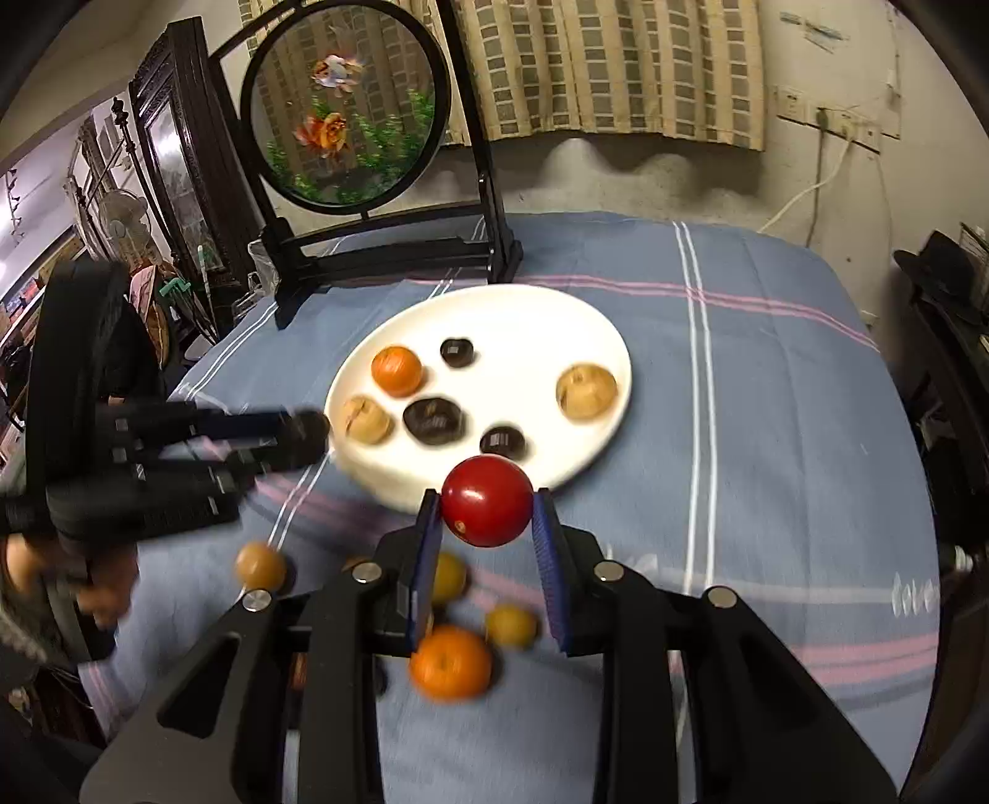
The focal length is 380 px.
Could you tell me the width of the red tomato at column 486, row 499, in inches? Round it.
1 in

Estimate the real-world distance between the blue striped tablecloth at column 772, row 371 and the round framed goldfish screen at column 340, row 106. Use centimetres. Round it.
53 cm

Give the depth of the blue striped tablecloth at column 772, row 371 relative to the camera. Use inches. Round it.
10 in

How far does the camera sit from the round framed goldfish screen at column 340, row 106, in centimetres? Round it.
31 cm

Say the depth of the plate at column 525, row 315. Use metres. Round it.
0.37 m

